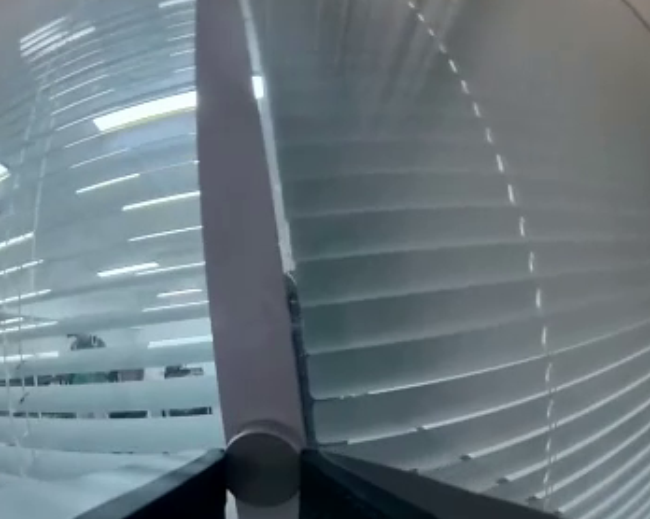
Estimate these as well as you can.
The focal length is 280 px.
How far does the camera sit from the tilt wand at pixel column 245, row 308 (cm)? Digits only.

11.5

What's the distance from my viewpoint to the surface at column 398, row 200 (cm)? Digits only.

18.0

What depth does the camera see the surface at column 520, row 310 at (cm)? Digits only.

17.2

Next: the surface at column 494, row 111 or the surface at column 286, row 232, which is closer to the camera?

surface at column 286, row 232

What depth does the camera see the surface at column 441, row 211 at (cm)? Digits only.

18.3

